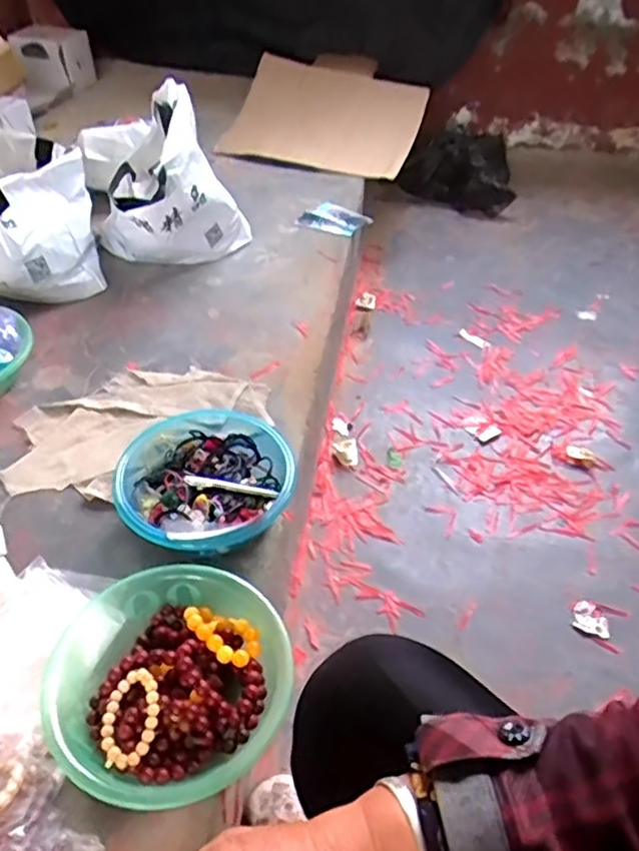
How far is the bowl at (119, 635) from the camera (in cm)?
68.0
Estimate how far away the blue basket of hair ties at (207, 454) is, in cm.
87.0
